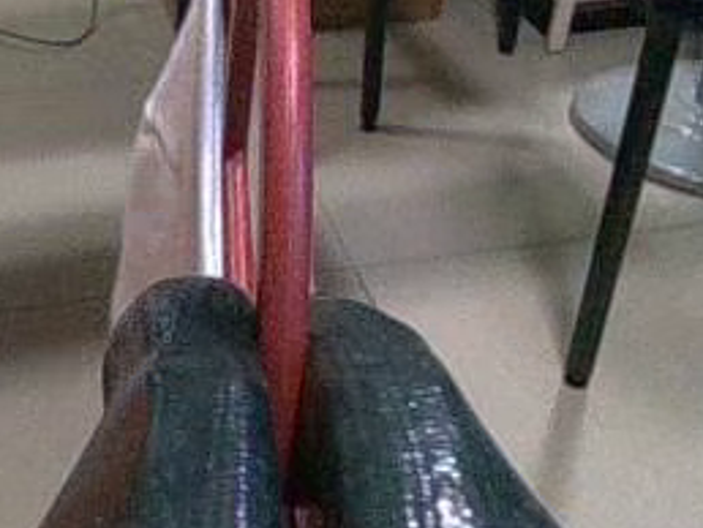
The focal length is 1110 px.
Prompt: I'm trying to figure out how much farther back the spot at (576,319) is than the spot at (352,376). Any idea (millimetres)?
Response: Around 1313 mm

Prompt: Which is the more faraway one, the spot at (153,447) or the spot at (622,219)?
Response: The spot at (622,219)

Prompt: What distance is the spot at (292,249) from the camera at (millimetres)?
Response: Around 79 mm

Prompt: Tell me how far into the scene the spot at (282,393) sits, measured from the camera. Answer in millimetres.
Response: Around 79 mm

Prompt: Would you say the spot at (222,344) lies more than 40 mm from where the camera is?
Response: Yep

